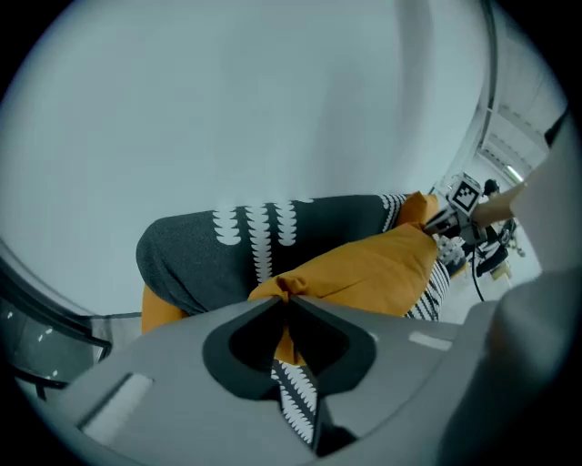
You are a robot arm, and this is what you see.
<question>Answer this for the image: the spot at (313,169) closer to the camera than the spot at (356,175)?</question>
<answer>yep</answer>
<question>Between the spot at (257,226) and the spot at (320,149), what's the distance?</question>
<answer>19.9 cm</answer>
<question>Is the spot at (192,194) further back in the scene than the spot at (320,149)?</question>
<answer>nope</answer>
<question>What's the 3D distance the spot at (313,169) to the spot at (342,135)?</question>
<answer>10.1 cm</answer>
